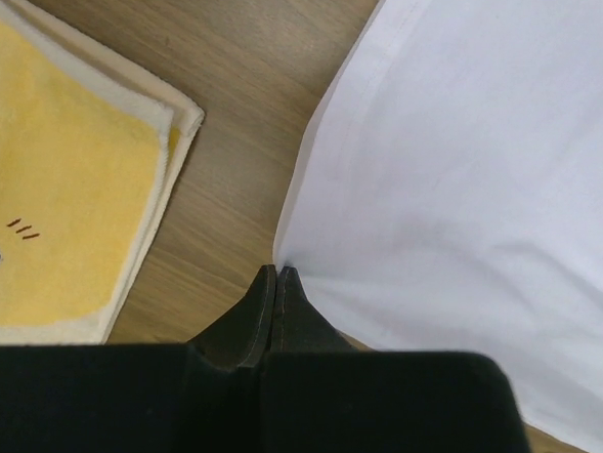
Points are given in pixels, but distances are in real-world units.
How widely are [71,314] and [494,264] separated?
0.274 m

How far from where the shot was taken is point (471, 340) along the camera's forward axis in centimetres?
25.5

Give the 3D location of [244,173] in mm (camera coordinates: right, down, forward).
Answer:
(-34, -31, 235)

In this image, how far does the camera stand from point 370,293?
24.7 centimetres

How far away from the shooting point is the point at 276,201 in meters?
0.240

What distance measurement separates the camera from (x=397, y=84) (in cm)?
21.0

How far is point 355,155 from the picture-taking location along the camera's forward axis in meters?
0.221

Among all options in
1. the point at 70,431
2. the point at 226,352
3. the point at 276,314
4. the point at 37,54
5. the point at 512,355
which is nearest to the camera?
the point at 70,431

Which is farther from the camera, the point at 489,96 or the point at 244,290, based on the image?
the point at 244,290

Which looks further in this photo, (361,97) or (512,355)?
(512,355)

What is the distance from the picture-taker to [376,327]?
0.256 meters

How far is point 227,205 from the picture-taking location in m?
0.242

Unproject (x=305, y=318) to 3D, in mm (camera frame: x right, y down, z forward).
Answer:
(1, 22, 96)

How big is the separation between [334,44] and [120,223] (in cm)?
16.2

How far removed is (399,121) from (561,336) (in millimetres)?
171

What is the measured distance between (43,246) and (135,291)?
6.3 centimetres

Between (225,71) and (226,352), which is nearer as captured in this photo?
(226,352)

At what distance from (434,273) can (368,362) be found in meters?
0.221

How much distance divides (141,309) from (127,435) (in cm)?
26.3

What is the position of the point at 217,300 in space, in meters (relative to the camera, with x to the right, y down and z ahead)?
(-0.056, 0.049, 0.265)

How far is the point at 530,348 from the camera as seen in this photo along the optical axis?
25.4cm

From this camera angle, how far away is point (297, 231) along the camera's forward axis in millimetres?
237

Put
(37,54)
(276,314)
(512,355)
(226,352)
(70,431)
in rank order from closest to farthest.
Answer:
(70,431)
(226,352)
(276,314)
(37,54)
(512,355)
